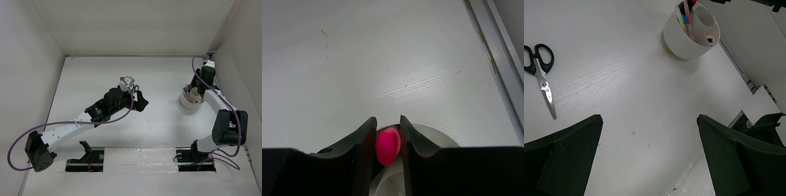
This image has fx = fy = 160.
Operator: Determine whether the metal edge strip seen at (491, 53) is positioned to the right of the gripper in the frame. (Y/N)
Robot: Y
Operator: Determine the axial distance between the fingertips and the metal edge strip seen at (491, 53).
Robot: 6.4in
Operator: Is the marker seen at (387, 145) within a radius of 0.42in around the gripper fingertips? (Y/N)
Robot: N
